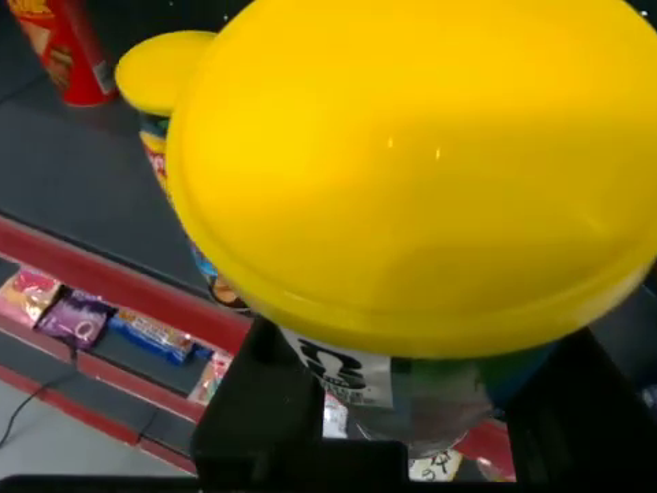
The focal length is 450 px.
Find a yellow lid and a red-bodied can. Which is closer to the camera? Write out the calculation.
Yellow lid: pixel (156, 66), depth: about 21.7 cm
Red-bodied can: pixel (56, 26), depth: about 45.0 cm
Compare the depths: 21.7 < 45.0
Closer: yellow lid
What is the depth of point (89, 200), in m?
0.43
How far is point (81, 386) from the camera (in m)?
1.10
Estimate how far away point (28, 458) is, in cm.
110.6
